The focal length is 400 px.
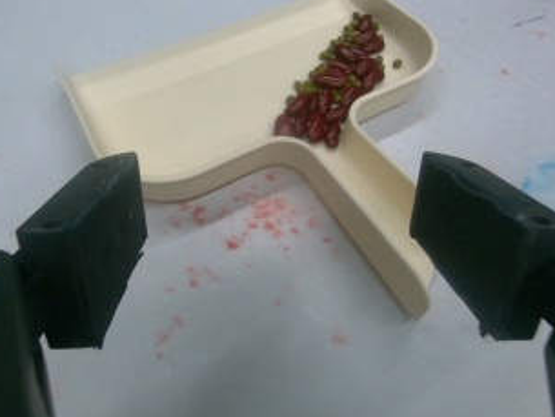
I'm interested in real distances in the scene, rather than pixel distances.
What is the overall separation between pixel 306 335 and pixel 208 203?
0.218 feet

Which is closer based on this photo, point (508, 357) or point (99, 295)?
point (99, 295)

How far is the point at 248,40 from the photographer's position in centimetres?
22.0

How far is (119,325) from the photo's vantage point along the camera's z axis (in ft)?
0.450

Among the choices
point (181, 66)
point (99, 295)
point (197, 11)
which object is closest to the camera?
point (99, 295)

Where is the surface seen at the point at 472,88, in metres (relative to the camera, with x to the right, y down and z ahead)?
(0.100, -0.062, 0.207)

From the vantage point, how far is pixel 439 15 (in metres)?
0.240

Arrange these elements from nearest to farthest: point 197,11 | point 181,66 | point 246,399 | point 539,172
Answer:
point 246,399, point 539,172, point 181,66, point 197,11

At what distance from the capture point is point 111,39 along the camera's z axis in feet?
0.717

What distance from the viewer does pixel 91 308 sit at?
0.073 meters

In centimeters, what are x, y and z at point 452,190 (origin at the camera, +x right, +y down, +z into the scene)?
(4.0, -0.4, 9.2)

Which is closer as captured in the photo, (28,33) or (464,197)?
(464,197)

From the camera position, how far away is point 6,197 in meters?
0.162

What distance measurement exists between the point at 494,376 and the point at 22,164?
0.673 ft

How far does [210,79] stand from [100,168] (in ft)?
0.414

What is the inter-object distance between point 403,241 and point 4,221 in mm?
163

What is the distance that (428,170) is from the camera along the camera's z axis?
0.099m

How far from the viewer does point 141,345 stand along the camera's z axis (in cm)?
13.4

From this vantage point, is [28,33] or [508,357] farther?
[28,33]

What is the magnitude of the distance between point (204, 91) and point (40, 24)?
117mm

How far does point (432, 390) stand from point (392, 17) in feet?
0.604

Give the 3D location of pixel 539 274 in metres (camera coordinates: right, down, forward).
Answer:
(0.049, 0.012, 0.076)

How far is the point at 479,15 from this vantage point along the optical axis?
0.790 feet
